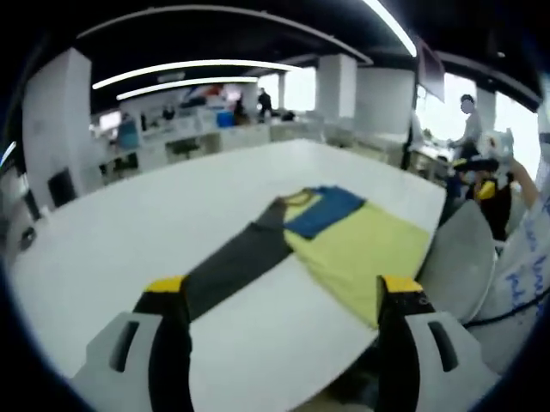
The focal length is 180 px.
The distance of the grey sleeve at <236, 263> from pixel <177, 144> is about three hundred twenty-three centimetres.
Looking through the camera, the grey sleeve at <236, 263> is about thirty-six centimetres away.
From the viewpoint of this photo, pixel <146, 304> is six centimetres away.
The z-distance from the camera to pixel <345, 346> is twenty centimetres.
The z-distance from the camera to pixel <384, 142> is two hundred twenty-five centimetres.
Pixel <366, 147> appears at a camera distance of four hundred seventy-six centimetres.
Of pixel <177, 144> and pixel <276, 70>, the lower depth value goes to pixel <177, 144>.
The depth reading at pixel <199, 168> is eighty-six centimetres.
